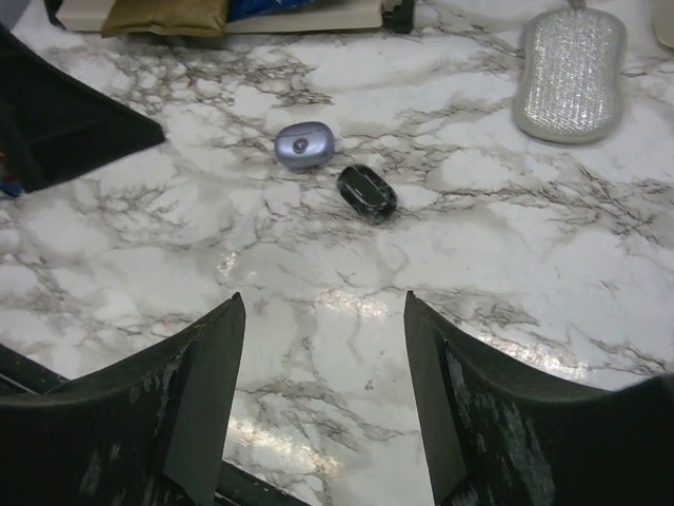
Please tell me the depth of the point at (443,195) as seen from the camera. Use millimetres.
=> ~401 mm
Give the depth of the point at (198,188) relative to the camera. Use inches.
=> ~18.3 in
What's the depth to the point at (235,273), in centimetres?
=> ~42.4 cm
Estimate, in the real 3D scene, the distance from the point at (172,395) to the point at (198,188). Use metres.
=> ~0.412 m
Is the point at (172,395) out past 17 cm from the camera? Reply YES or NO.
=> NO
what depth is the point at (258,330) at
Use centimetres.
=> ~40.0 cm
